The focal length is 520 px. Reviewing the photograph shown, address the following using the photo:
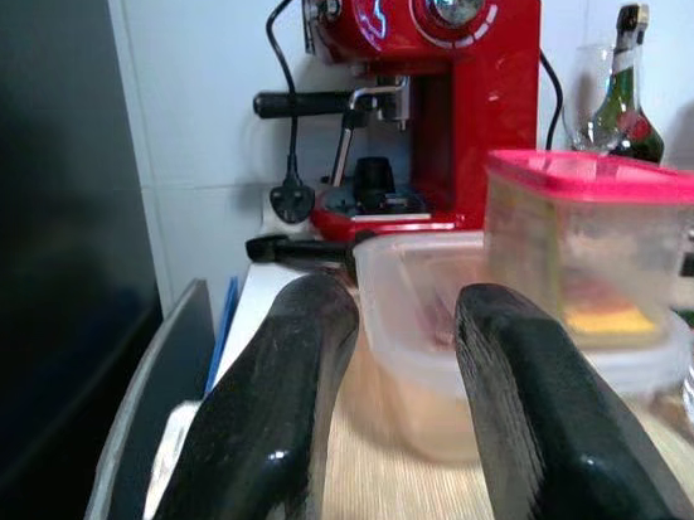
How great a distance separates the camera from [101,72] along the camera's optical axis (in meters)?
0.505

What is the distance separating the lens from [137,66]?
0.612m

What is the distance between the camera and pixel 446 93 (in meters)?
0.473

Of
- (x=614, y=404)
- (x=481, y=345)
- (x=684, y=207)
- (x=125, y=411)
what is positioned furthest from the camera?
(x=125, y=411)

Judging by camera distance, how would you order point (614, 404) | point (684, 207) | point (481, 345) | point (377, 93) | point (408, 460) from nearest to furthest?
point (614, 404), point (481, 345), point (684, 207), point (408, 460), point (377, 93)

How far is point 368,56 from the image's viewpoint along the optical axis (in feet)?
1.486

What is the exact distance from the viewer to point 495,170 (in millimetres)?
236

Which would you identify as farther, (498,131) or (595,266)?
(498,131)

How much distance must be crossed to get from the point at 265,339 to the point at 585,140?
1.931 feet

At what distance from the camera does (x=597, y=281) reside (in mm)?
201

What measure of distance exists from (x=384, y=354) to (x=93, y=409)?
333mm

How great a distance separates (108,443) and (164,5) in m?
0.484

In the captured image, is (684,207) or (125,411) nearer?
(684,207)

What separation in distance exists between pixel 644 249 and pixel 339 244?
299 mm

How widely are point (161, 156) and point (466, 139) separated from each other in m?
0.388

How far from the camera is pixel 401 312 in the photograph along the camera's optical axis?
25.3cm

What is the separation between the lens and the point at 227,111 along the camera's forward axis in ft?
2.082

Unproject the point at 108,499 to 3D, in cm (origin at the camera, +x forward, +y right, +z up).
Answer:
(33.3, -15.3, -15.3)

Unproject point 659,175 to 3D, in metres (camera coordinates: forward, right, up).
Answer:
(0.195, 0.121, 0.033)

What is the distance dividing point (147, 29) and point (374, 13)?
1.043ft

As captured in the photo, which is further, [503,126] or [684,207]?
[503,126]

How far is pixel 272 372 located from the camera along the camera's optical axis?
6.5 centimetres

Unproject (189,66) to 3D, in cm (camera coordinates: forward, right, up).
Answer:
(61.5, -19.0, 23.4)
